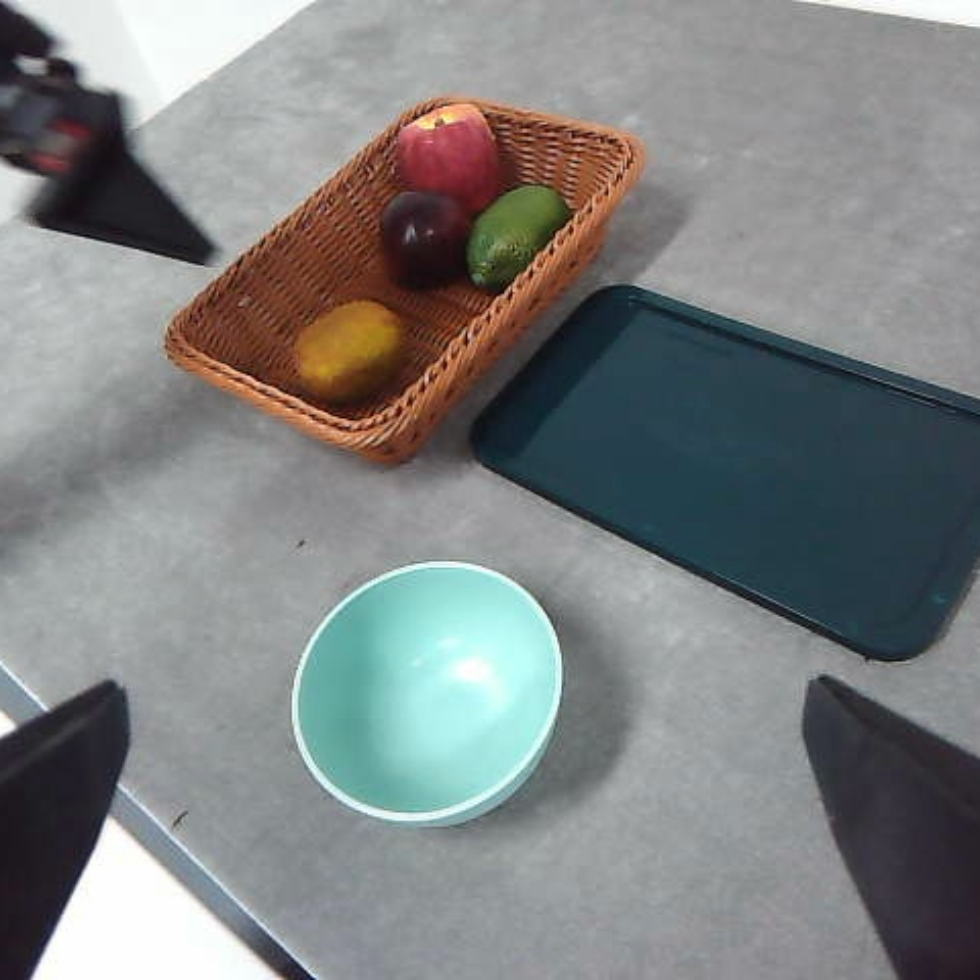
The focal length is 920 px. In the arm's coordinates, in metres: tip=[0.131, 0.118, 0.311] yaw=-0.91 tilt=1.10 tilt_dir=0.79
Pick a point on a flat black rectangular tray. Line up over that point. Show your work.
Flat black rectangular tray: at (756, 466)
Where the gripper would land: below the picture
Offset right in the picture: about 0.090 m
Offset up in the picture: about 0.272 m
Picture right, in the arm's axes = (cos(yaw), sin(yaw)) = (cos(-0.91), sin(-0.91)) = (0.614, -0.790)
Picture up, in the arm's axes = (-sin(yaw), cos(yaw)) = (0.790, 0.614)
Move = offset right * picture right + offset up * picture up = 0.090 * (0.614, -0.790) + 0.272 * (0.790, 0.614) = (0.270, 0.096) m
New position = tip + move = (0.131, 0.118) + (0.270, 0.096) = (0.401, 0.214) m
Distance to move = sqrt(0.270^2 + 0.096^2) = 0.287 m
Lined up before moving (within 0.02 m)? 0.287 >= 0.02, so no
